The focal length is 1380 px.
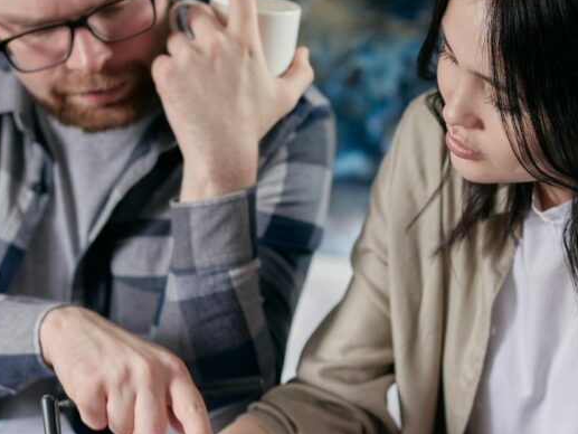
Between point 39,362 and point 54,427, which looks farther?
point 39,362

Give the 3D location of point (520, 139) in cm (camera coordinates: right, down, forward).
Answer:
(21, -7, 126)

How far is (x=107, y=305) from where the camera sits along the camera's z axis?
5.69 feet

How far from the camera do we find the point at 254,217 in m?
1.60

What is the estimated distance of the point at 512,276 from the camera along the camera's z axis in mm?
1489

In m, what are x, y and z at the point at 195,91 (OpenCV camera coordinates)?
(-0.11, -0.14, 1.60)

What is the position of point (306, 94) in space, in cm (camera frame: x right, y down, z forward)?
(2, -16, 177)

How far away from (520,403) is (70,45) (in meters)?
0.65

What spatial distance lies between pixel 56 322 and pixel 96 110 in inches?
13.4

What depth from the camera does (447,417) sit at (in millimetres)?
1526

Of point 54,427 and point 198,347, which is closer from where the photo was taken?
point 54,427

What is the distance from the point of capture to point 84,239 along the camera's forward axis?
1.72 metres

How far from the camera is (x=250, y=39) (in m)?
1.62

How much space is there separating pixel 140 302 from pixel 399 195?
39cm

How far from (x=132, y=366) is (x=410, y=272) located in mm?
340

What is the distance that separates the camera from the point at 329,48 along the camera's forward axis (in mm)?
2799

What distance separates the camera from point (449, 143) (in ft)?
4.37

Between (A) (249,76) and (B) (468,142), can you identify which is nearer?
(B) (468,142)

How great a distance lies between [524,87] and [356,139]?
1586 mm

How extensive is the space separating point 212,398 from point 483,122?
53 centimetres

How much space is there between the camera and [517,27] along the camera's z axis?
1.22 meters
